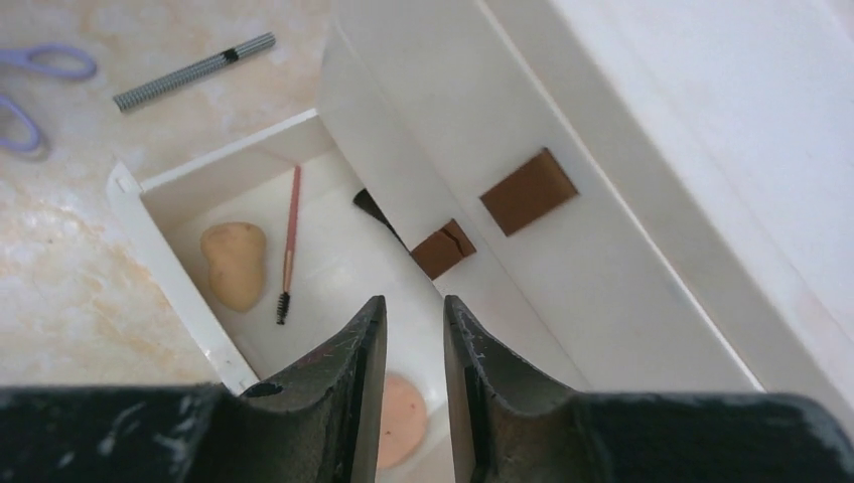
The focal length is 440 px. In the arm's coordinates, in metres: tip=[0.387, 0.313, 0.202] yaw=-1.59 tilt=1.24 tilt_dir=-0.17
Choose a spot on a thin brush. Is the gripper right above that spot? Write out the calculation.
Thin brush: at (291, 243)
Going straight down, the gripper lands at: (318, 352)
Error right in the image ~ -0.026 m
Error up in the image ~ 0.076 m
Image right, in the arm's axes = (cos(yaw), sin(yaw)) = (cos(-1.59), sin(-1.59)) = (-0.019, -1.000)
Image up, in the arm's axes = (-sin(yaw), cos(yaw)) = (1.000, -0.019)
Move = error right * image right + error up * image up = -0.026 * (-0.019, -1.000) + 0.076 * (1.000, -0.019) = (0.076, 0.025) m
Goal = tip + move = (0.387, 0.313) + (0.076, 0.025) = (0.463, 0.338) m
Distance to move = sqrt(0.076**2 + 0.025**2) = 0.080 m
Lined up (within 0.02 m)? 0.080 >= 0.02, so no
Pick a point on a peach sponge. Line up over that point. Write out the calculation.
Peach sponge: at (234, 264)
Going straight down, the gripper lands at: (318, 352)
Error right in the image ~ -0.061 m
Error up in the image ~ 0.047 m
Image right, in the arm's axes = (cos(yaw), sin(yaw)) = (cos(-1.59), sin(-1.59)) = (-0.019, -1.000)
Image up, in the arm's axes = (-sin(yaw), cos(yaw)) = (1.000, -0.019)
Move = error right * image right + error up * image up = -0.061 * (-0.019, -1.000) + 0.047 * (1.000, -0.019) = (0.048, 0.060) m
Goal = tip + move = (0.387, 0.313) + (0.048, 0.060) = (0.435, 0.373) m
Distance to move = sqrt(0.048**2 + 0.060**2) = 0.077 m
Lined up before the move (within 0.02 m)? 0.077 >= 0.02, so no
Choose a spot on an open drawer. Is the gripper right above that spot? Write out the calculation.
Open drawer: at (166, 266)
Going straight down, the gripper lands at: (318, 352)
Error right in the image ~ -0.092 m
Error up in the image ~ 0.033 m
Image right, in the arm's axes = (cos(yaw), sin(yaw)) = (cos(-1.59), sin(-1.59)) = (-0.019, -1.000)
Image up, in the arm's axes = (-sin(yaw), cos(yaw)) = (1.000, -0.019)
Move = error right * image right + error up * image up = -0.092 * (-0.019, -1.000) + 0.033 * (1.000, -0.019) = (0.035, 0.091) m
Goal = tip + move = (0.387, 0.313) + (0.035, 0.091) = (0.422, 0.404) m
Distance to move = sqrt(0.035**2 + 0.091**2) = 0.097 m
Lined up (within 0.02 m)? 0.097 >= 0.02, so no
